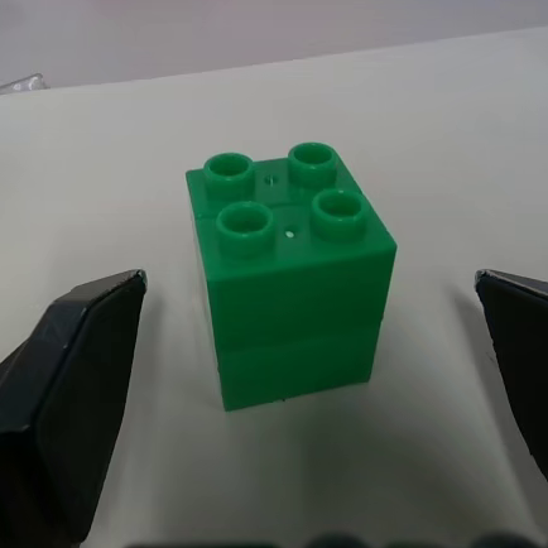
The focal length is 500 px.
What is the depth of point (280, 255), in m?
0.081
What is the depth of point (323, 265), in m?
0.081
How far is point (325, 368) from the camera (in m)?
0.098
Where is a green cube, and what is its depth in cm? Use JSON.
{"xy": [296, 249], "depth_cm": 8.2}
